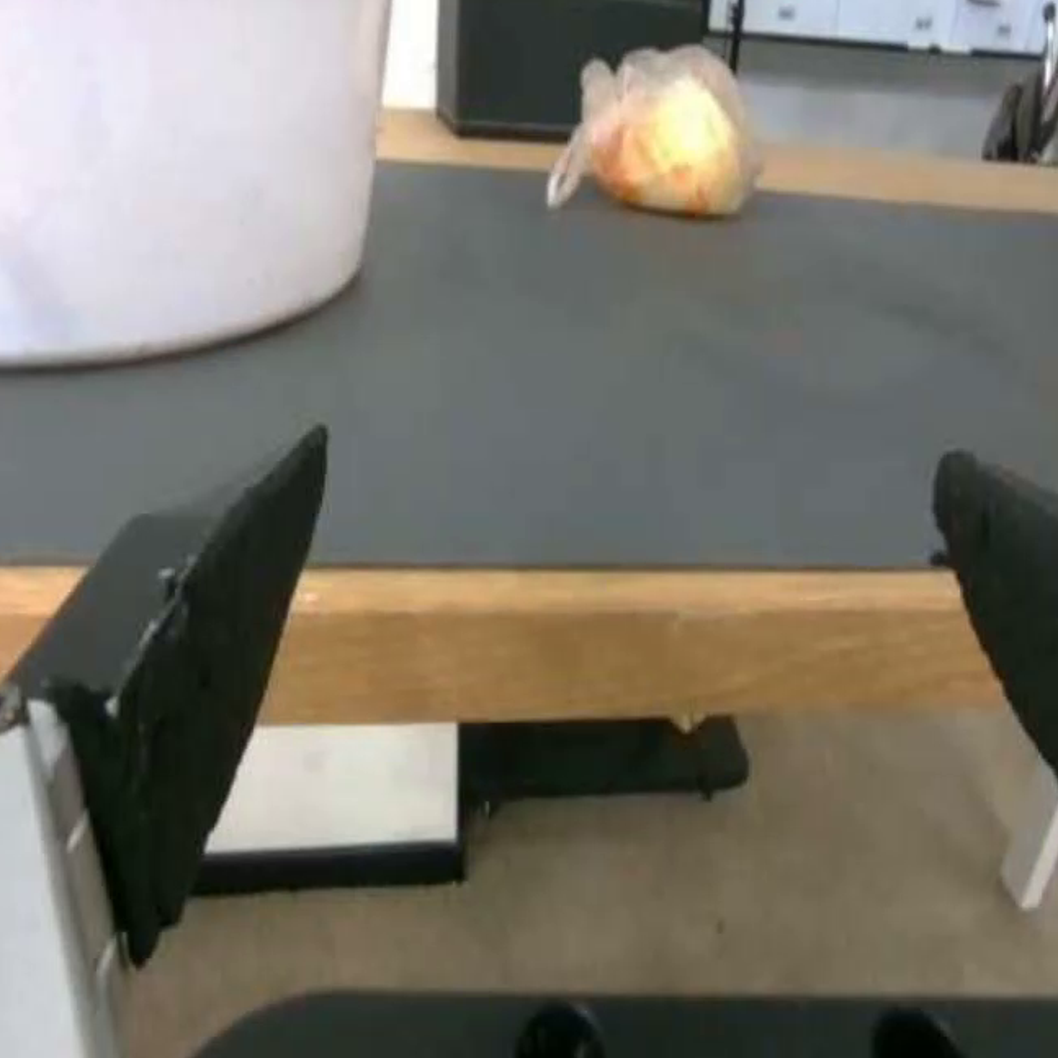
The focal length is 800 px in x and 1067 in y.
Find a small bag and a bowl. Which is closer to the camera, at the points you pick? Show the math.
Small bag: pixel (666, 130), depth ~ 44.7 cm
Bowl: pixel (95, 130), depth ~ 21.1 cm
Comparison: 21.1 < 44.7
Answer: bowl
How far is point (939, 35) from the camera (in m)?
2.803
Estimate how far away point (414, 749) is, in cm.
101.4
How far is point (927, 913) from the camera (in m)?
1.114
